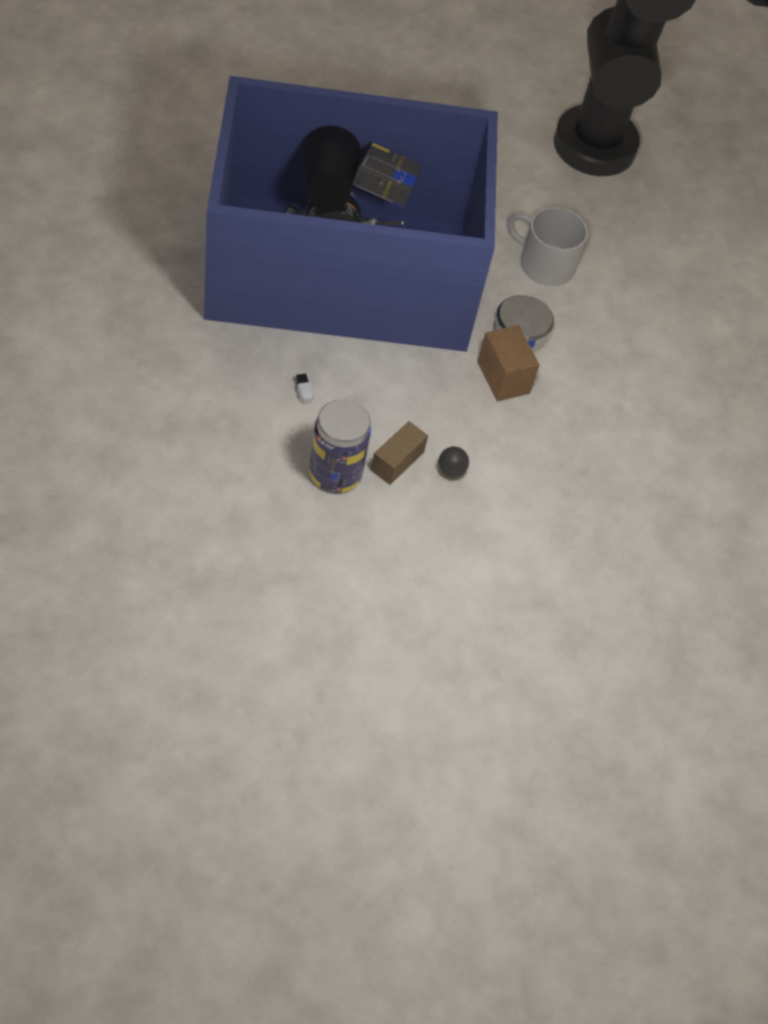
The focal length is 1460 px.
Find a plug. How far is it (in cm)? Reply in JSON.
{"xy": [304, 388], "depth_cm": 202.0}
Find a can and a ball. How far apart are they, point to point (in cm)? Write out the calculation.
Can: pixel (527, 318), depth ~ 211.3 cm
Ball: pixel (453, 461), depth ~ 195.7 cm
Offset in the image plane ~ 24.1 cm
Depth offset = 211.3 - 195.7 = 15.6 cm
Straight-line distance = sqrt(offset in the image plane**2 + depth offset**2) = sqrt(24.1**2 + 15.6**2) = 28.7 cm
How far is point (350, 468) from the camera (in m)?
1.904
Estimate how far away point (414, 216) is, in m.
2.233
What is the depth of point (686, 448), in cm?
206.5
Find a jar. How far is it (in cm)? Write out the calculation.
Position in the image: (340, 446)
Edges: (312, 441), (367, 450)
Span in the image = sqrt((367 - 312)**2 + (450 - 441)**2) = 56 px
True span ~ 7.1 cm
Depth = focal length * true span / span in the image = 1460 * 7.1 / 56 = 185.1 cm
